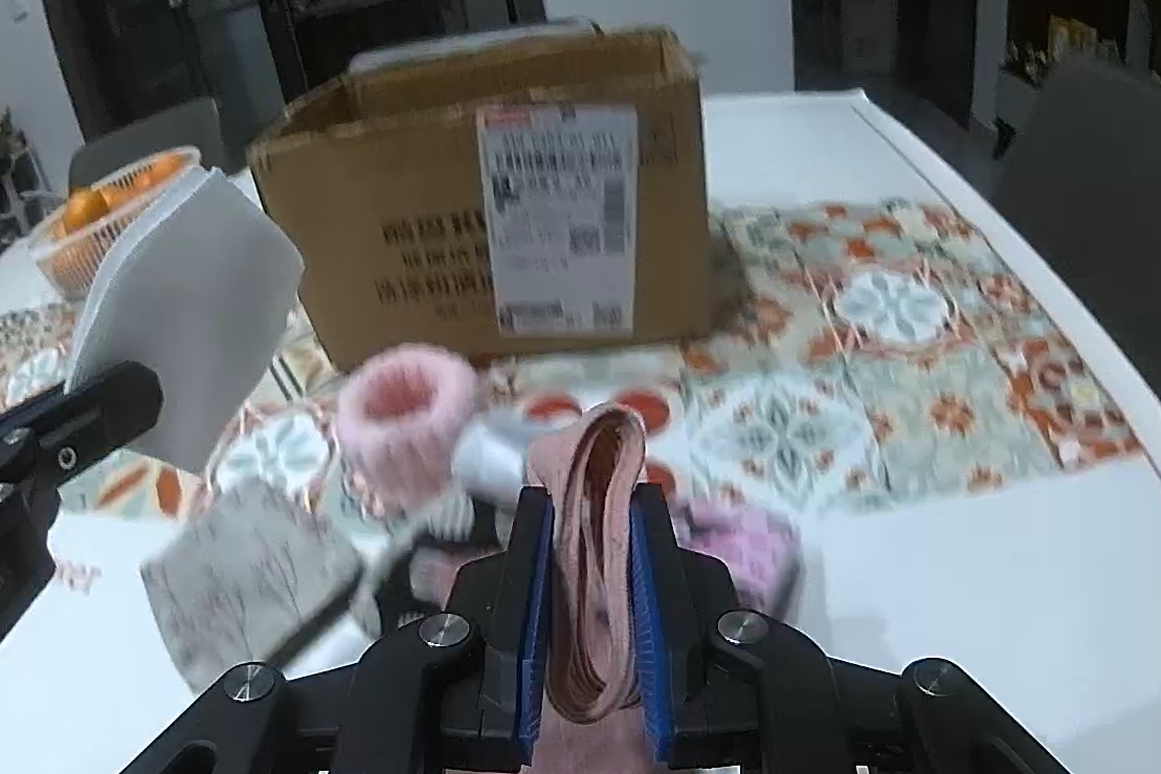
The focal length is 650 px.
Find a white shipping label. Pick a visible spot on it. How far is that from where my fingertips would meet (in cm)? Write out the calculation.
Where the fingertips would meet: at (592, 512), depth: about 12.9 cm
White shipping label: at (557, 168), depth: about 29.3 cm
Ahead = object depth - fingertip depth = 29.3 - 12.9 = 16.4 cm
Right of the fingertips: about -1.5 cm
Down from the fingertips: about -11.4 cm
Distance = sqrt(ahead^2 + right^2 + down^2) = sqrt(16.4^2 + (-1.5)^2 + (-11.4)^2) = 20.0 cm
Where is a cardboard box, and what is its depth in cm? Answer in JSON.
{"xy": [371, 168], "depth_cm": 29.3}
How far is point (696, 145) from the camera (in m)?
0.286
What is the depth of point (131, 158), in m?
0.801
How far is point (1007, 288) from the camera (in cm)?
35.6
